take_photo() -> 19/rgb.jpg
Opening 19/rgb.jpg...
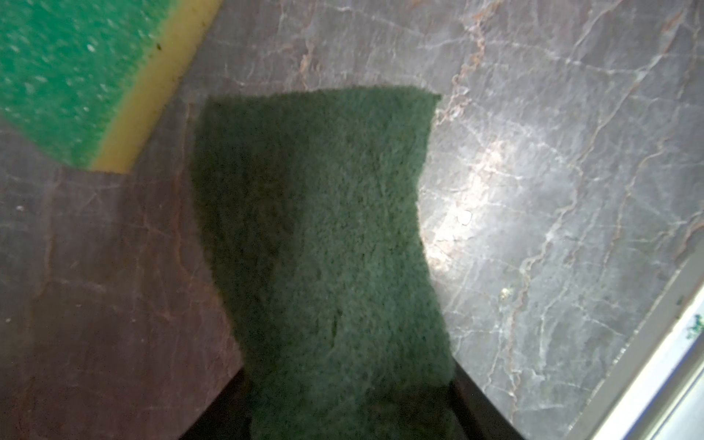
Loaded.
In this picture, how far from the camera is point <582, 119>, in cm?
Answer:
8.4 centimeters
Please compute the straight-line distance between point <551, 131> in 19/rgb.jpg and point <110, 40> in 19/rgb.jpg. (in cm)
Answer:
13.8 centimeters
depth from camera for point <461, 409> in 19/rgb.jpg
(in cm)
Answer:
6.9 centimeters
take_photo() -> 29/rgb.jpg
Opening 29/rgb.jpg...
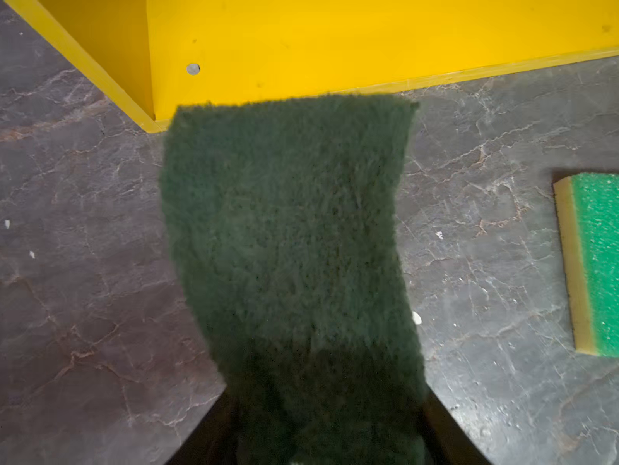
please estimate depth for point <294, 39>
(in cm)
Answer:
20.6 centimeters
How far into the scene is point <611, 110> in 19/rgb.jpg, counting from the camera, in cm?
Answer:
8.3 centimeters
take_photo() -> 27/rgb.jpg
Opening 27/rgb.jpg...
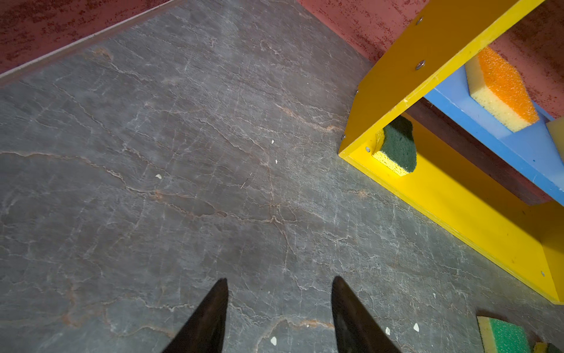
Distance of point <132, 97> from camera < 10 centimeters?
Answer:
No
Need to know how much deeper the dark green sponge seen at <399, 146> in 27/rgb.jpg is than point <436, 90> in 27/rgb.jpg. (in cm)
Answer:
13.1 centimeters
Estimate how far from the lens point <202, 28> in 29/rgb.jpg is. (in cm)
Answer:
20.9 centimeters
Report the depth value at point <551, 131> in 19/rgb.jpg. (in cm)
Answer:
8.5 centimeters
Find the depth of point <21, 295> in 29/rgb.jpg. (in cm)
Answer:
18.9 centimeters
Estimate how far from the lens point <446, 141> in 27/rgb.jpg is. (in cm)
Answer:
47.2 centimeters
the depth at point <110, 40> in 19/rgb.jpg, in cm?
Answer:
6.9 centimeters
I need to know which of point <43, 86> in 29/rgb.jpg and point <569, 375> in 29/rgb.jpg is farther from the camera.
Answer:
Point <43, 86> in 29/rgb.jpg
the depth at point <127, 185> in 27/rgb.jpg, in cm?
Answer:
19.4 centimeters
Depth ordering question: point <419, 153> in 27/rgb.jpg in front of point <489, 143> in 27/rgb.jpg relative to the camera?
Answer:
No
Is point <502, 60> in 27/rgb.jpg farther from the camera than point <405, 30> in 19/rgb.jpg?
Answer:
Yes
